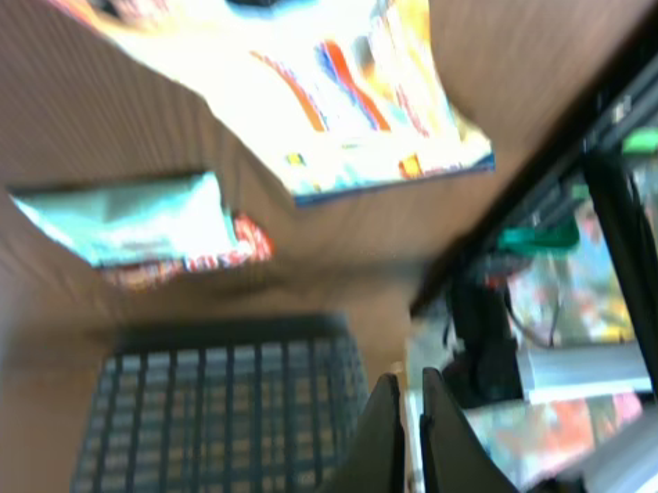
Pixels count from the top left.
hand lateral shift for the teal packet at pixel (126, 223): left 17.8 cm
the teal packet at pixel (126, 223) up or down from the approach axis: down
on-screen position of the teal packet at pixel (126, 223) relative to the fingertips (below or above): above
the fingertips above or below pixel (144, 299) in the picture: below
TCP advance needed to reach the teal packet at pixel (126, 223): 19.6 cm
